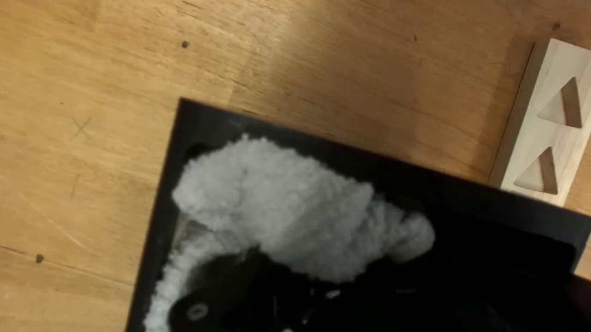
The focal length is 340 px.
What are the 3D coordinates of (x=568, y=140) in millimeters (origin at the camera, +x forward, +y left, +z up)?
(234, -187, 19)

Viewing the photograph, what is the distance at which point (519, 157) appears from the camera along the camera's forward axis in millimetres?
233

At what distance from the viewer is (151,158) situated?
220 mm

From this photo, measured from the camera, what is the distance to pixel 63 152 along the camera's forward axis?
0.214 meters

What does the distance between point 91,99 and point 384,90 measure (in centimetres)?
18.7

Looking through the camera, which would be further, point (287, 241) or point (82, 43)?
point (82, 43)

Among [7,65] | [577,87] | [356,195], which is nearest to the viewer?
[356,195]

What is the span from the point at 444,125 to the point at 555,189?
0.302 ft

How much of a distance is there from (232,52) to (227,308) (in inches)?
6.68

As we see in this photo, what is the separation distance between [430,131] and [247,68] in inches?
5.19

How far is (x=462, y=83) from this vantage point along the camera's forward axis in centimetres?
23.3

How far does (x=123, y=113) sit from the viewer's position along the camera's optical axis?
21.4cm

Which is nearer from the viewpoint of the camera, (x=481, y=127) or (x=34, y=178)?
(x=34, y=178)

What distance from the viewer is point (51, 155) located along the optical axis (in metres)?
0.213

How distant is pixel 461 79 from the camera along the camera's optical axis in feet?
0.763

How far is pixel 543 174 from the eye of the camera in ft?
0.798

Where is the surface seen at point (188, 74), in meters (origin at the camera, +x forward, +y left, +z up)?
(0.214, 0.069, 0.059)

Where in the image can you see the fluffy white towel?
(286, 203)
